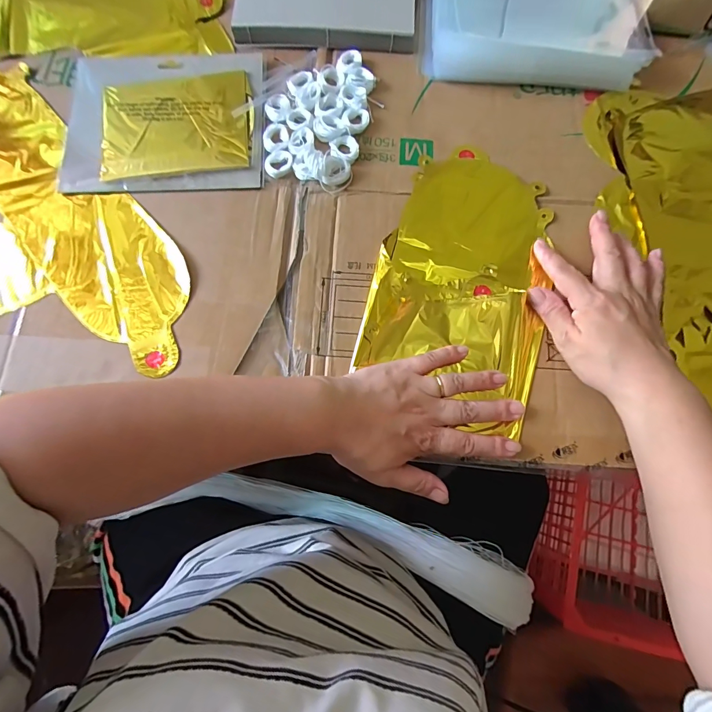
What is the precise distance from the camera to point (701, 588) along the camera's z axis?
9.28 inches

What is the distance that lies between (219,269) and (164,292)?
5.3 centimetres

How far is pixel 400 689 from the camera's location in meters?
0.20

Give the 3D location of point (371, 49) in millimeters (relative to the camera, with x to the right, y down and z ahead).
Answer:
(17, -339, 424)

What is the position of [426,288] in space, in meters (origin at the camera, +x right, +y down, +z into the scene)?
(0.064, -0.061, 0.348)

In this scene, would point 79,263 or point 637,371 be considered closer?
point 637,371

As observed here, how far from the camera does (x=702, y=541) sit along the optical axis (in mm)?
239

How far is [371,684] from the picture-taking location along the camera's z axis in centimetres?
19.9

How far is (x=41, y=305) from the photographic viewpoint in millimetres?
351

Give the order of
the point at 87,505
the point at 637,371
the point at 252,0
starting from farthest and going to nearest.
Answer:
the point at 252,0 → the point at 637,371 → the point at 87,505

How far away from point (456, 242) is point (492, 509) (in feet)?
2.47

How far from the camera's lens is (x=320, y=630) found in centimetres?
27.5

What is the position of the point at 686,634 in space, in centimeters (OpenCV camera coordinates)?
(21.3, 18.0, 24.8)

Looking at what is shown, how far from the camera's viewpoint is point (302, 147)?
385 millimetres

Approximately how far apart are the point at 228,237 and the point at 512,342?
0.914 feet

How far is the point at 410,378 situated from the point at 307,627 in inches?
7.66

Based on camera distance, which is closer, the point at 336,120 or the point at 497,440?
the point at 497,440

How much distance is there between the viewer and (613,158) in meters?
0.38

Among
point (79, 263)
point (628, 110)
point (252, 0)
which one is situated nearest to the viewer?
point (79, 263)

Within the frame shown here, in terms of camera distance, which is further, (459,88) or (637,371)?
(459,88)

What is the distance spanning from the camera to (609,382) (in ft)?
0.97

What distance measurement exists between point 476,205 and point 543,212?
6.3 cm

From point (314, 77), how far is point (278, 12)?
0.13m
